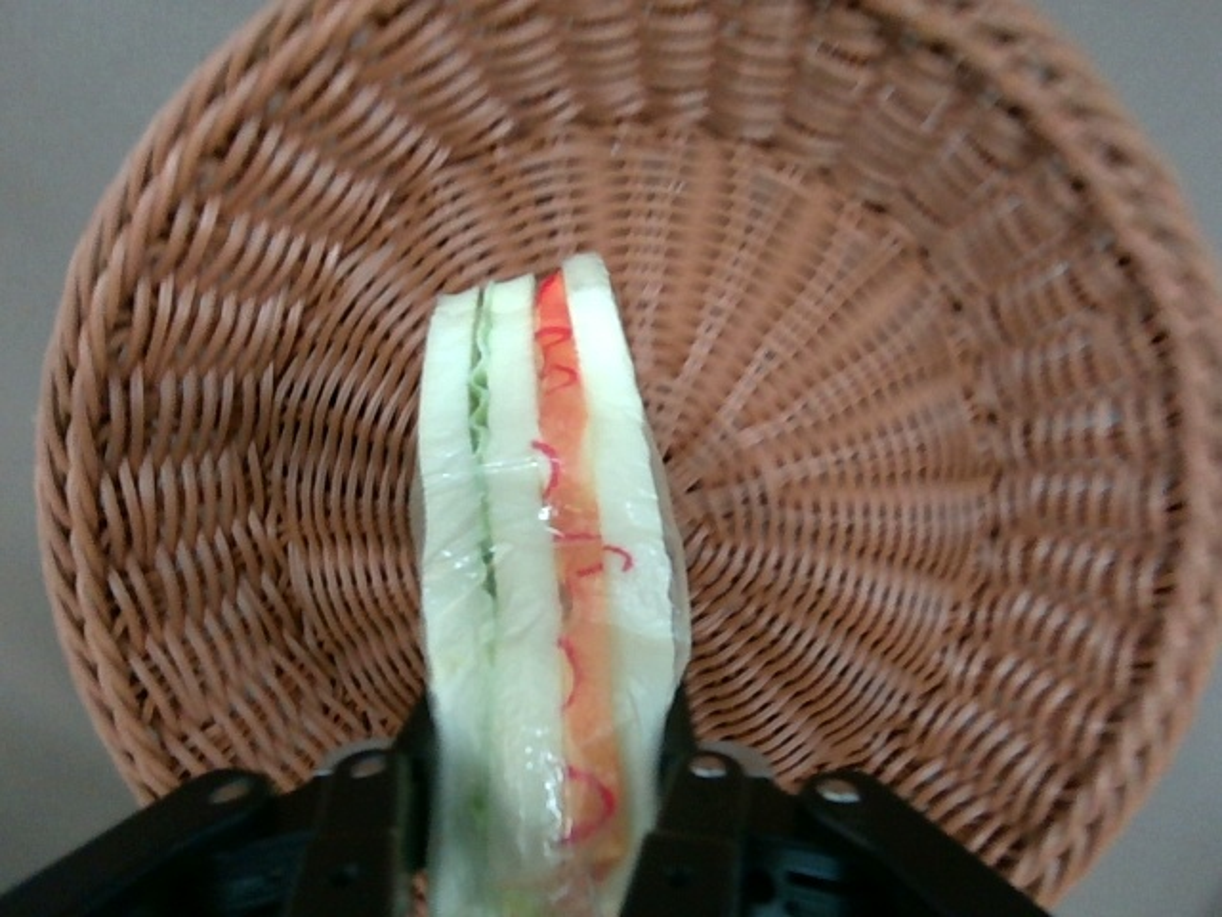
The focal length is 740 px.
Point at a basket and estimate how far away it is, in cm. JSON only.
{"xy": [917, 478], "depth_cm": 21.7}
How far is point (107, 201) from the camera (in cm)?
16.7
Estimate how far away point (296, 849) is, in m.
0.103
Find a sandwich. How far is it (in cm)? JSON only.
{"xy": [545, 612], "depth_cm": 14.0}
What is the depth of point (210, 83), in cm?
16.3
